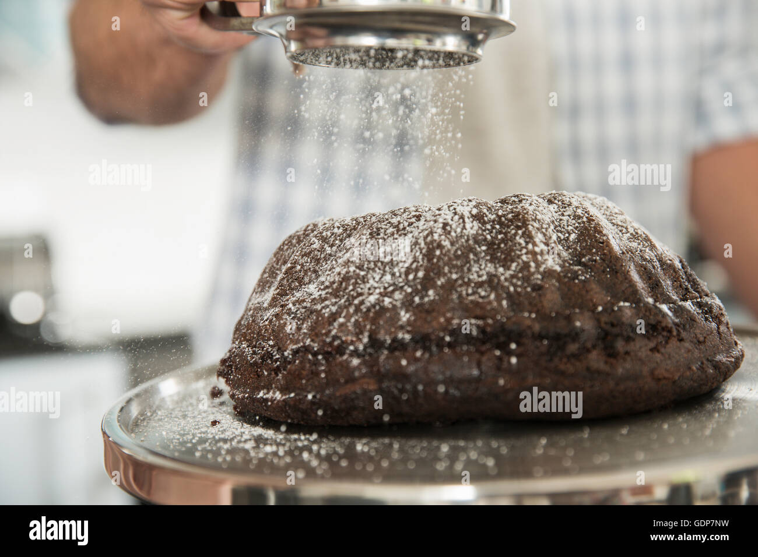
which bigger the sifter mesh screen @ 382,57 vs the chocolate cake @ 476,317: The chocolate cake.
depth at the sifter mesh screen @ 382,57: 490 millimeters.
